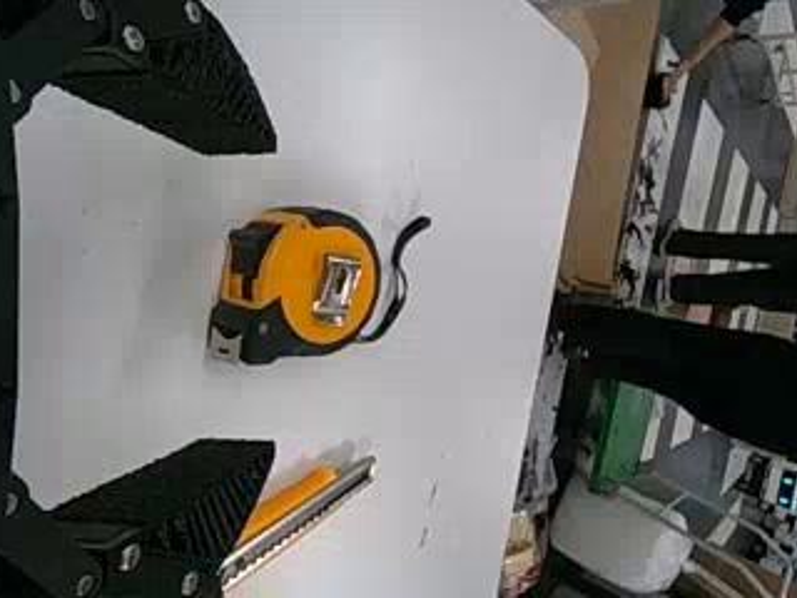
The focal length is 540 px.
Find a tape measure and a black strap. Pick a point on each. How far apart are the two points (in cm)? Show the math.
Tape measure: pixel (305, 267), depth: about 25.5 cm
Black strap: pixel (422, 223), depth: about 34.3 cm
Difference in the image plane: about 5.8 cm
Depth difference = 34.3 - 25.5 = 8.8 cm
Total distance = sqrt(difference in the image plane^2 + depth difference^2) = sqrt(5.8^2 + 8.8^2) = 10.5 cm
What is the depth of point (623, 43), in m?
2.024
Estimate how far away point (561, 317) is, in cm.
220.5
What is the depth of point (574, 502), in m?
2.430
